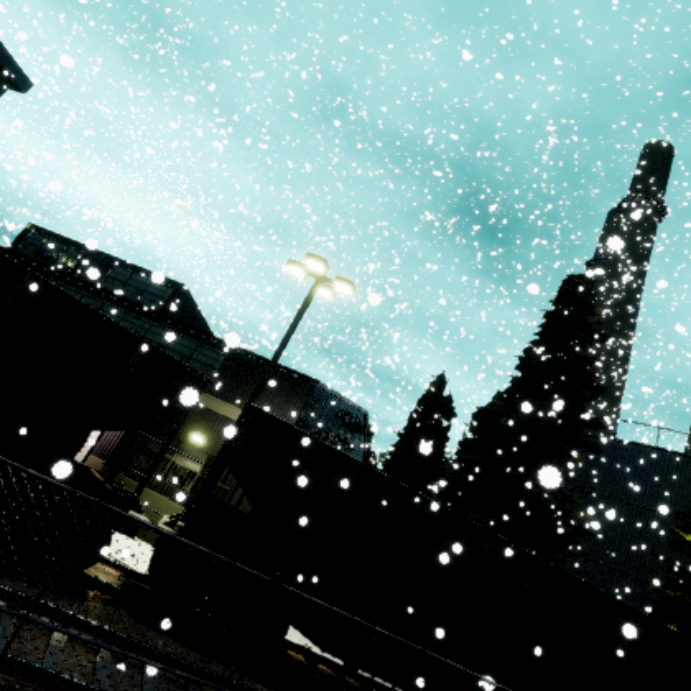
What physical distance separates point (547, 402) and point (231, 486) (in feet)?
49.2

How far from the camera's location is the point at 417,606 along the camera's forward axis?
11629 millimetres

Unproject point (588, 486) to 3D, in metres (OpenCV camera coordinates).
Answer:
(12.57, 7.18, 27.60)

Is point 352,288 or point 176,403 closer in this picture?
point 176,403

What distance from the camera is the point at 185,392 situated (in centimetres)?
345

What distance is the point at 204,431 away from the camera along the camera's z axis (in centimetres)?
2082

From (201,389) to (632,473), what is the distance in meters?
23.7

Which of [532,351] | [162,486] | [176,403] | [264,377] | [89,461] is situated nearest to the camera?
[176,403]

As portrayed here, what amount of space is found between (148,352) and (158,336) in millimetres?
12924

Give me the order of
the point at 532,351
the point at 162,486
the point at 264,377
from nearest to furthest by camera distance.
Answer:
1. the point at 264,377
2. the point at 162,486
3. the point at 532,351

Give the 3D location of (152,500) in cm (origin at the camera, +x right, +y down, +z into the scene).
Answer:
(-704, 560, 2001)

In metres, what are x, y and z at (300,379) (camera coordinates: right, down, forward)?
(-1.79, 1.28, 21.22)

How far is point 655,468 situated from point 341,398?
51.8 ft

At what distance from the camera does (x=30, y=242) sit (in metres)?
29.6

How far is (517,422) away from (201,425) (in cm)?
1429

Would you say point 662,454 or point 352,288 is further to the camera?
point 662,454

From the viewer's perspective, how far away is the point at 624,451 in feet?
89.3

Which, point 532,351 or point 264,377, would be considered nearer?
point 264,377

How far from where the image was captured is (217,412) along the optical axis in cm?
2108

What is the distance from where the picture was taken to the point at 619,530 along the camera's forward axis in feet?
83.9

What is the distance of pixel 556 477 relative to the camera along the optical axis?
142 inches

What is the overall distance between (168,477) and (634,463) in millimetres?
22038

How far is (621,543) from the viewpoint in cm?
2525
